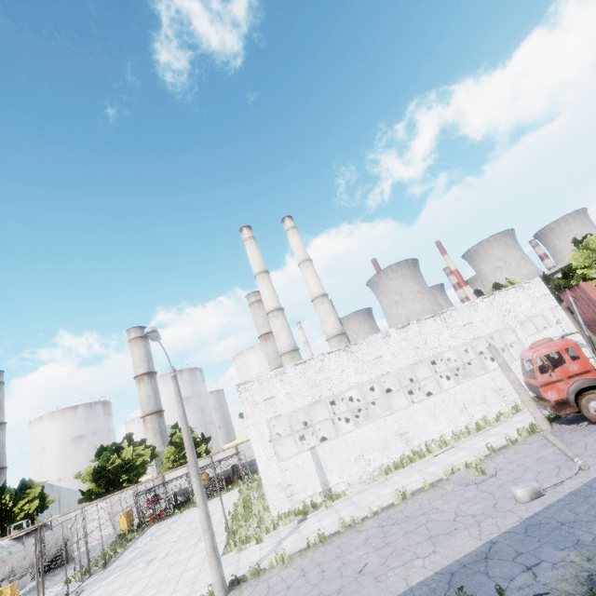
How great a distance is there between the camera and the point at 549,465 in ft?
37.4

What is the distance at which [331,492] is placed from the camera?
17.6m

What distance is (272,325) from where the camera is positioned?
41.4m

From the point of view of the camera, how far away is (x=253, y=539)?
15508 millimetres

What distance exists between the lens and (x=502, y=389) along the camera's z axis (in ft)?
69.5

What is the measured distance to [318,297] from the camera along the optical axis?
43219 mm

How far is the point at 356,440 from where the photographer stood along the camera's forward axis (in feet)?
61.8

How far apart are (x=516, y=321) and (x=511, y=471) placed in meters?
15.1

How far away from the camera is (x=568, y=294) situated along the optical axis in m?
15.1

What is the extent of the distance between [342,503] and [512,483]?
8288 mm

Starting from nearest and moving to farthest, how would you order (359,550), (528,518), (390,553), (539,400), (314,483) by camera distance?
(528,518) < (390,553) < (359,550) < (539,400) < (314,483)

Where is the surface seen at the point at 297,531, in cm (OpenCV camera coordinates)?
(-2, 1128, 1441)

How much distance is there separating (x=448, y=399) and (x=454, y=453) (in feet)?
14.6

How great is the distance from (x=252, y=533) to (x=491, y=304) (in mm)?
22814

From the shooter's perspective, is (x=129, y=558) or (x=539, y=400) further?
(x=129, y=558)

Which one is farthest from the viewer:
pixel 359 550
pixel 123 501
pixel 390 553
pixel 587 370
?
pixel 123 501

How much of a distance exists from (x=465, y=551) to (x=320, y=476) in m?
10.5

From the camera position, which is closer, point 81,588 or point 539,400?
point 539,400

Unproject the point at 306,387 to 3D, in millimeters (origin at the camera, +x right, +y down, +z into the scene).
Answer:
(584, 5937, 19688)

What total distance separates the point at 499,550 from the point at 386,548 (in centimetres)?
369

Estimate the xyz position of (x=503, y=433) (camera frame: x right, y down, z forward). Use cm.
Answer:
(1143, 754, 1659)

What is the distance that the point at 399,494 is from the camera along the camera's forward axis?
43.7 ft

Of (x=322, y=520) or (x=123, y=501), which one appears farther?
(x=123, y=501)
